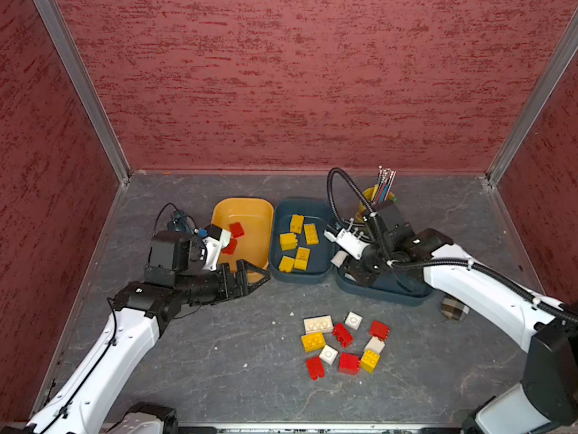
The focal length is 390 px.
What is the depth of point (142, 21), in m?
0.908
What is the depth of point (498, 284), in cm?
51.9
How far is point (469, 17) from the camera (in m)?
0.901
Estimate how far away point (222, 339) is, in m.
0.899
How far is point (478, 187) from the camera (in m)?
1.237
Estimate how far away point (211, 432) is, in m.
0.766
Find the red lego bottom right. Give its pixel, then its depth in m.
(349, 365), 0.849 m
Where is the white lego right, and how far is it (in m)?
(375, 344), 0.882 m
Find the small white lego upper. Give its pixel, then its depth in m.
(352, 319), 0.925 m
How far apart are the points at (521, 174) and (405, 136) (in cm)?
36.7
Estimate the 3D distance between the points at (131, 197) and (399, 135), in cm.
83.7
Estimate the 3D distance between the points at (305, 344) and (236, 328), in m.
0.166
